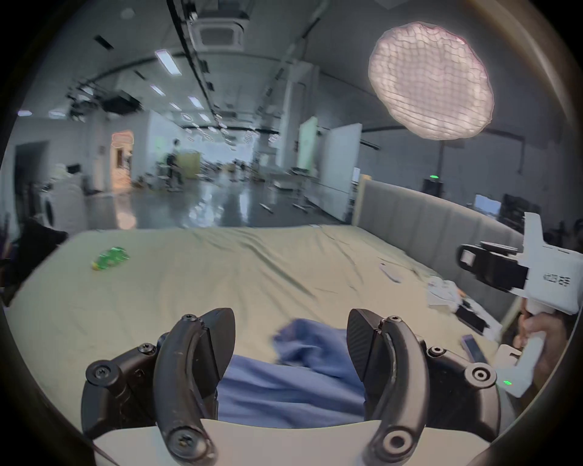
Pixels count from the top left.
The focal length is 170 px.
<question>Depth check: is point (299, 240) in front of point (294, 313) from the camera's point of view? Write 1 for yes and 0 for no.</question>
<answer>0</answer>
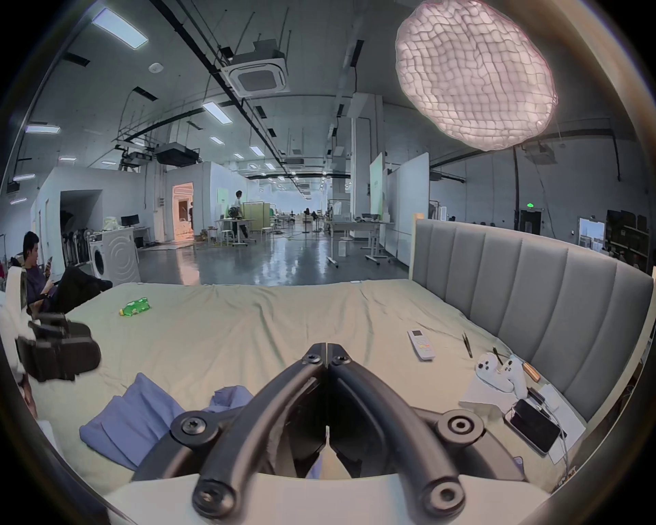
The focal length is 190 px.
<question>Depth check: is point (346, 279) in front of point (415, 327) from the camera's point of view? Write 1 for yes and 0 for no.</question>
<answer>0</answer>
